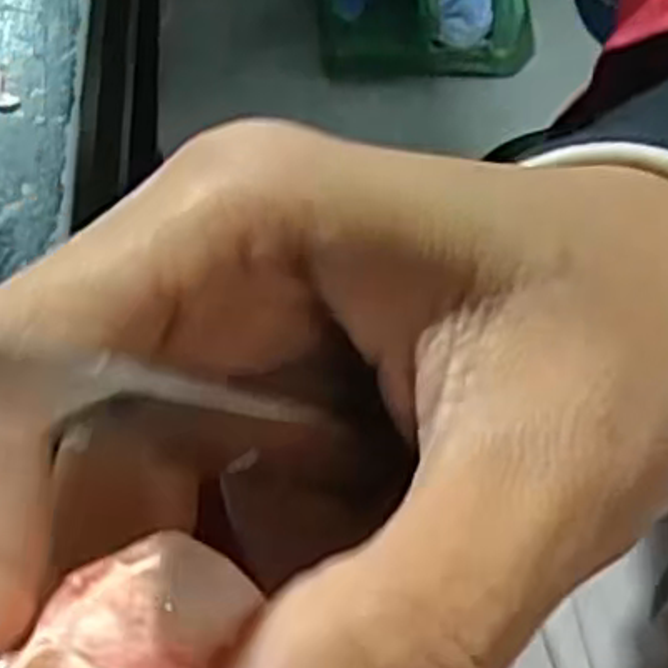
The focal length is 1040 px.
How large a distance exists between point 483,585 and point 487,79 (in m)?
1.056

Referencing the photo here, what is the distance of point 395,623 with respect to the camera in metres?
0.094

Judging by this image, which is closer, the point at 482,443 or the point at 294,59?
the point at 482,443

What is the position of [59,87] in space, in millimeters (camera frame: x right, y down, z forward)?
(-49, -44, 181)

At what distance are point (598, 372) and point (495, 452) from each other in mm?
17

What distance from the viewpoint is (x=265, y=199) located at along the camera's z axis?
114 mm

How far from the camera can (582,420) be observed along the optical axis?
114 mm

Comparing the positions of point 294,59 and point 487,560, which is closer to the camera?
point 487,560

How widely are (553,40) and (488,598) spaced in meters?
1.259

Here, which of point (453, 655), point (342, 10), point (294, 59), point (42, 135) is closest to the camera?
point (453, 655)

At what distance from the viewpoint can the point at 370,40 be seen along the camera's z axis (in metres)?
1.080

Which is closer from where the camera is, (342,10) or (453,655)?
(453,655)

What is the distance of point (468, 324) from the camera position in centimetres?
12.3

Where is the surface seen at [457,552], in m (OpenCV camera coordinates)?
(0.011, 0.020, 0.101)

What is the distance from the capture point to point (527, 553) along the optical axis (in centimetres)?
10.3

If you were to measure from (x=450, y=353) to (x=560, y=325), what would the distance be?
0.013 metres

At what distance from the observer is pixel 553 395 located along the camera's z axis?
11.6 cm

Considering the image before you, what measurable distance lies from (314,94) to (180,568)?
1.009 metres

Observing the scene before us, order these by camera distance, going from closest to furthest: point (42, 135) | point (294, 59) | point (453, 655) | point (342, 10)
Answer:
point (453, 655), point (42, 135), point (342, 10), point (294, 59)

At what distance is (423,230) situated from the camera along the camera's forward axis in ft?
0.399

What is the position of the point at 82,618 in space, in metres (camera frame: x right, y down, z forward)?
(-0.024, 0.027, 0.098)

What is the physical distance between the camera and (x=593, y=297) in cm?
12.6

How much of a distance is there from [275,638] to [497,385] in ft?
0.128
